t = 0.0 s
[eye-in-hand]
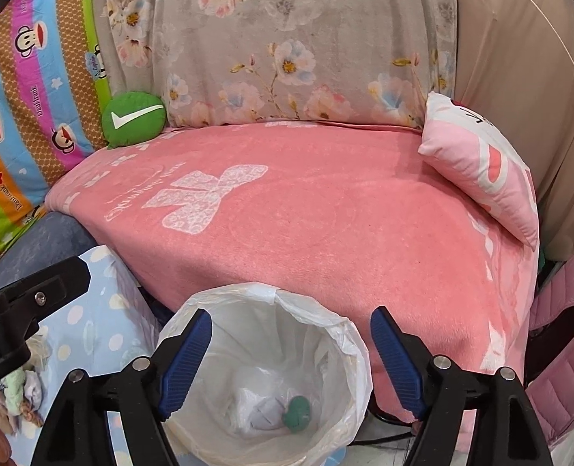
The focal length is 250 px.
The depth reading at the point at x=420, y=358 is 0.074 meters.
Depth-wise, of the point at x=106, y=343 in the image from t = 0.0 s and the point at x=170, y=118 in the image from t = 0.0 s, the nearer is the point at x=106, y=343 in the image from t = 0.0 s.
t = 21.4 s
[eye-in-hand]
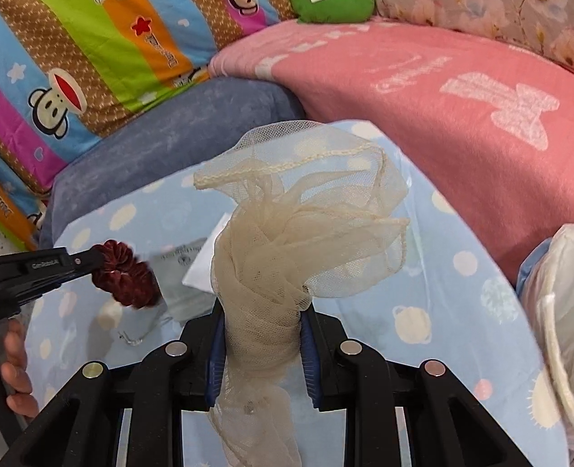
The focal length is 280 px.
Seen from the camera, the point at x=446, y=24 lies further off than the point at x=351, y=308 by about 0.438 meters.
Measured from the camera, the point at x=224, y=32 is 0.806 meters away.
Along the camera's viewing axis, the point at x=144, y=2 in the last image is 0.555 meters out.
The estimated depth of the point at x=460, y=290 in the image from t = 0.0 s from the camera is 0.279 meters.
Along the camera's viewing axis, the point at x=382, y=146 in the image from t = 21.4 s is 0.396 meters out.
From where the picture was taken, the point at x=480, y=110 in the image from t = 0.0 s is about 0.531 meters away.
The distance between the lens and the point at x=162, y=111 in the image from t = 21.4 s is 0.784 meters.
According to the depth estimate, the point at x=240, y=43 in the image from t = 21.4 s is 0.843 meters from the camera.
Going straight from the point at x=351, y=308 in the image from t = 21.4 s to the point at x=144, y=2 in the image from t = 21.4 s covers 0.966 meters.
